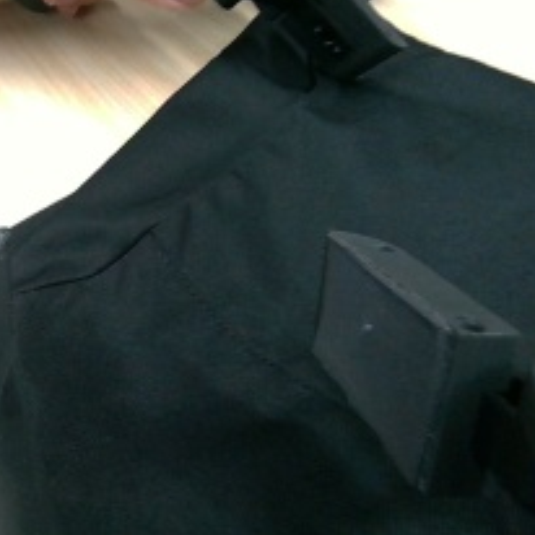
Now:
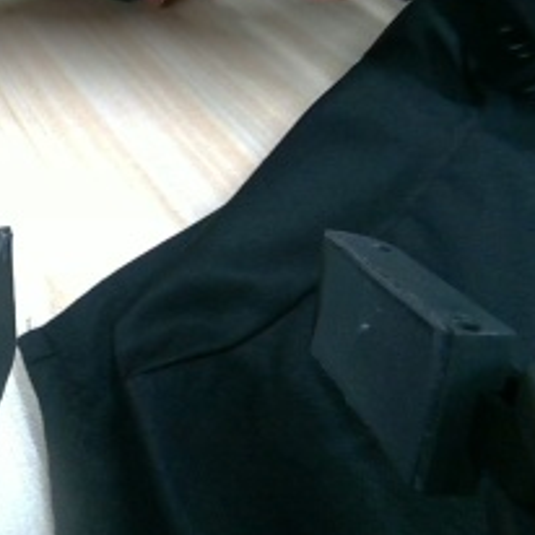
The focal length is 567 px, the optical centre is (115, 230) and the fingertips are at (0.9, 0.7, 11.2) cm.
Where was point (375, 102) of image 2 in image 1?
[220, 89]
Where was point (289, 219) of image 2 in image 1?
[146, 181]
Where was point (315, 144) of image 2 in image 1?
[171, 123]
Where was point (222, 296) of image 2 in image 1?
[86, 238]
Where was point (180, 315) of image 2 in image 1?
[54, 254]
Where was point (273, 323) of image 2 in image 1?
[120, 258]
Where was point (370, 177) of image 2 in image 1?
[212, 148]
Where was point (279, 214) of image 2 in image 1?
[138, 177]
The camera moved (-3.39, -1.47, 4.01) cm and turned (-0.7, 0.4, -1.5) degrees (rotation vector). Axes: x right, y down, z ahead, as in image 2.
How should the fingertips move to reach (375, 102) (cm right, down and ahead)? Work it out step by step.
Match in image 1: (220, 89)
Lens distortion: small
Corrected for the turn = (220, 89) rotated by (0.7, -0.4, 1.5) degrees = (220, 85)
Disparity in x = 220 - 375 = -155 px
Pixels from centre = 220 - 115 = 105 px
Depth = (focal length × move right - pixels from centre × move ahead) / disparity = (567 × (-3.39) - 105 × 4.01) / (-155) = (-1922.13 - 421.05) / (-155) = -2343.18 / (-155) = 15.1 cm
Right of the camera = (x - centre x) × depth / focal length = (375 - 115) × 15.1 / 567 = 6.9 cm
Down from the camera = (y - centre y) × depth / focal length = (102 - 230) × 15.1 / 567 = -3.4 cm
From the fingertips = (right, down, depth) - fingertips = (6.9, -3.4, 15.1) - (0.9, 0.7, 11.2) = (6.0, -4.1, 3.9) cm
Would the fingertips close on that exact spot? no
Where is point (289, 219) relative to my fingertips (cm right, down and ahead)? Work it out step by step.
Match in image 1: (146, 181)
Lens distortion: small
Corrected for the turn = (146, 181) rotated by (0.7, -0.4, 1.5) degrees = (143, 175)
Disparity in x = 143 - 289 = -146 px
Pixels from centre = 143 - 115 = 28 px
Depth = (focal length × move right - pixels from centre × move ahead) / disparity = (567 × (-3.39) - 28 × 4.01) / (-146) = (-1922.13 - 112.28) / (-146) = -2034.41 / (-146) = 13.9 cm
Right of the camera = (x - centre x) × depth / focal length = (289 - 115) × 13.9 / 567 = 4.3 cm
Down from the camera = (y - centre y) × depth / focal length = (219 - 230) × 13.9 / 567 = -0.3 cm
From the fingertips = (right, down, depth) - fingertips = (4.3, -0.3, 13.9) - (0.9, 0.7, 11.2) = (3.4, -1.0, 2.7) cm
Would the fingertips close on that exact spot? no
